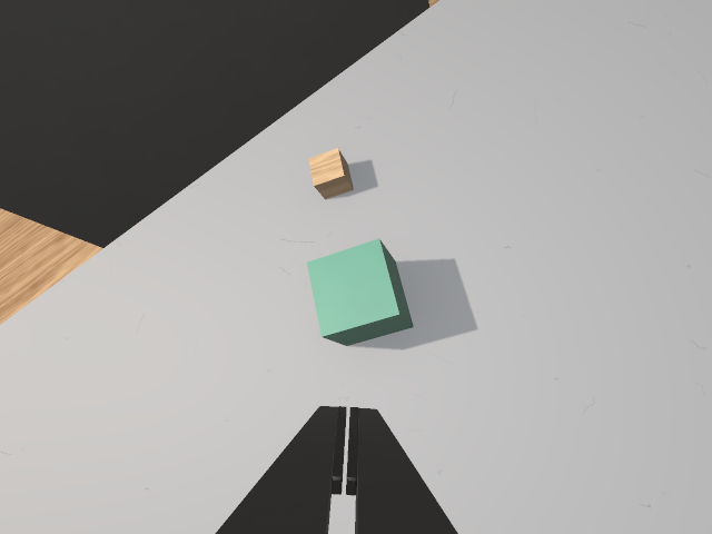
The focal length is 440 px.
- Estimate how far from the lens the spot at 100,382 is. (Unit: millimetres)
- 367 millimetres
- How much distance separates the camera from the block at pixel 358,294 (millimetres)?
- 268 millimetres
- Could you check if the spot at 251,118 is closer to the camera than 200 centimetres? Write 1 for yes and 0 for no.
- 1
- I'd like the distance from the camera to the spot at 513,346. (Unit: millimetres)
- 281 millimetres
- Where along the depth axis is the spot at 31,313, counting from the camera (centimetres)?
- 41.1 centimetres
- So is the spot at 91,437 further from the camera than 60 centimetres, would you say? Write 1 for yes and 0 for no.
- 0
